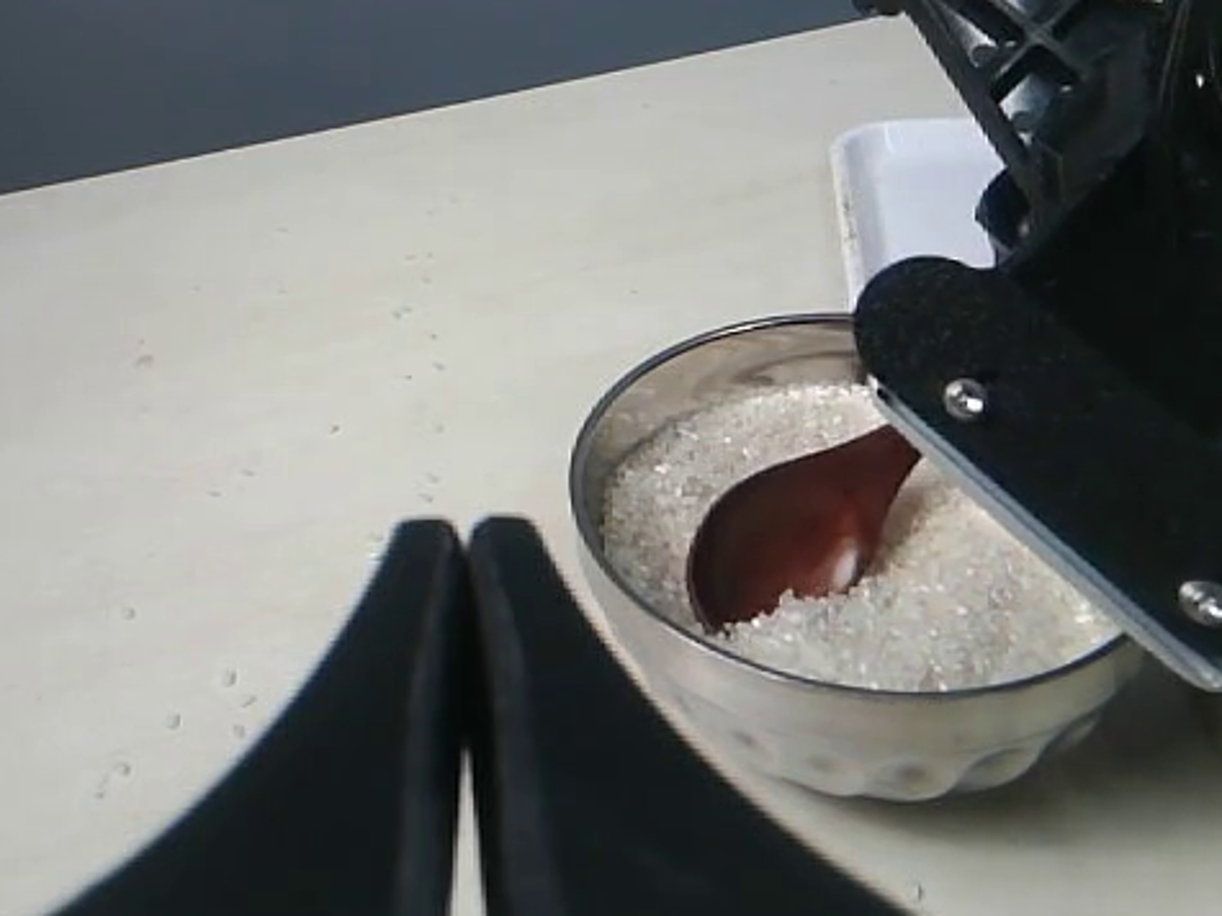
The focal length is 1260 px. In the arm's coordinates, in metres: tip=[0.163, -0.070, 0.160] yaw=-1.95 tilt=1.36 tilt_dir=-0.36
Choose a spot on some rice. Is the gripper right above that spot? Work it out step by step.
Rice: at (981, 580)
Spot straight below the gripper: below the image
Error right in the image ≈ 0.126 m
Error up in the image ≈ 0.159 m
Image right, in the arm's axes = (cos(yaw), sin(yaw)) = (cos(-1.95), sin(-1.95)) = (-0.370, -0.929)
Image up, in the arm's axes = (-sin(yaw), cos(yaw)) = (0.929, -0.370)
Move = error right × image right + error up × image up = 0.126 × (-0.370, -0.929) + 0.159 × (0.929, -0.370) = (0.101, -0.176) m
New position = tip + move = (0.163, -0.070) + (0.101, -0.176) = (0.264, -0.246) m
Length of the move = √(0.101² + (-0.176)²) = 0.203 m
Lined up (within 0.02 m)? 0.203 ≥ 0.02, so no
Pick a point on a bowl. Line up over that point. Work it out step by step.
Bowl: at (801, 734)
Spot straight below the gripper: below the image
Error right in the image ≈ 0.064 m
Error up in the image ≈ 0.099 m
Image right, in the arm's axes = (cos(yaw), sin(yaw)) = (cos(-1.95), sin(-1.95)) = (-0.370, -0.929)
Image up, in the arm's axes = (-sin(yaw), cos(yaw)) = (0.929, -0.370)
Move = error right × image right + error up × image up = 0.064 × (-0.370, -0.929) + 0.099 × (0.929, -0.370) = (0.068, -0.096) m
New position = tip + move = (0.163, -0.070) + (0.068, -0.096) = (0.231, -0.166) m
Length of the move = √(0.068² + (-0.096)²) = 0.118 m
Lined up before moving (within 0.02 m)? 0.118 ≥ 0.02, so no
